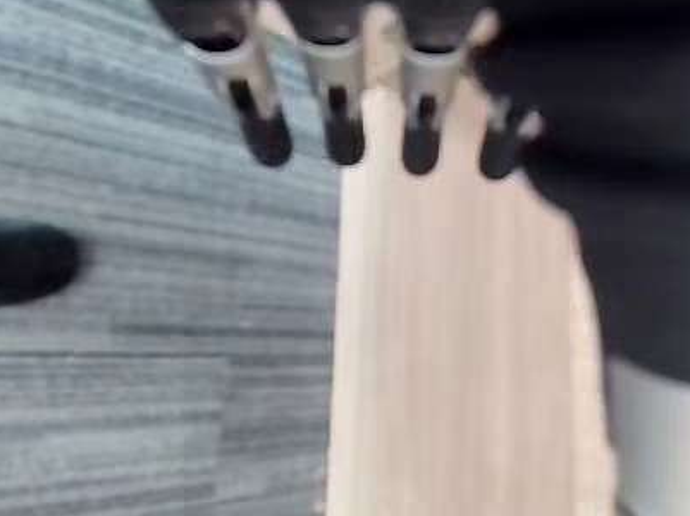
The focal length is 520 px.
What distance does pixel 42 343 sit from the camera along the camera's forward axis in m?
0.444

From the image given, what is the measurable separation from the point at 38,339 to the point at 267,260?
19.8cm

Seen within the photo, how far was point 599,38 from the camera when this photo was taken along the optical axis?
4.6 cm

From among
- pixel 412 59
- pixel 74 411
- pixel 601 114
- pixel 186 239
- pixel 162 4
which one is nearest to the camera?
pixel 601 114

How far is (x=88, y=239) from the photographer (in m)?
0.468

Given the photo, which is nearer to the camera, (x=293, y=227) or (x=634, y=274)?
(x=634, y=274)

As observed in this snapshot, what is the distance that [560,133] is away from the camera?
58 mm

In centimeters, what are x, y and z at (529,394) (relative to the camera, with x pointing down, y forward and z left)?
(17.3, 63.3, -23.4)

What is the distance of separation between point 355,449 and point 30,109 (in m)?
0.410

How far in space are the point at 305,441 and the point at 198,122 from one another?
1.096 feet

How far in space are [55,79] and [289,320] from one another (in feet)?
0.947

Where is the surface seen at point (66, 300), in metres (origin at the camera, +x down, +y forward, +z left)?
(0.034, 0.454, 0.221)

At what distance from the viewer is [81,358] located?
1.492ft

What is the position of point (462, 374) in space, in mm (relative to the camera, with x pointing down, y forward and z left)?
(133, 584, -135)

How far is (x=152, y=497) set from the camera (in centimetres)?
46.9

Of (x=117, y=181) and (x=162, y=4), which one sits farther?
(x=117, y=181)

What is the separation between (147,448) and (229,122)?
31.0cm

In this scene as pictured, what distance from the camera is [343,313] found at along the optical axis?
56.8cm

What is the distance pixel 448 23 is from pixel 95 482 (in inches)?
18.89

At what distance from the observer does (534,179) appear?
6.7 centimetres

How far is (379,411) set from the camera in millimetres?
525

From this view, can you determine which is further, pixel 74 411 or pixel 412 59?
pixel 74 411

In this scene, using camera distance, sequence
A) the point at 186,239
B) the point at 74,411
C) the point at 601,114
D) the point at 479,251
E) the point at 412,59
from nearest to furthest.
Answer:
the point at 601,114, the point at 412,59, the point at 74,411, the point at 186,239, the point at 479,251
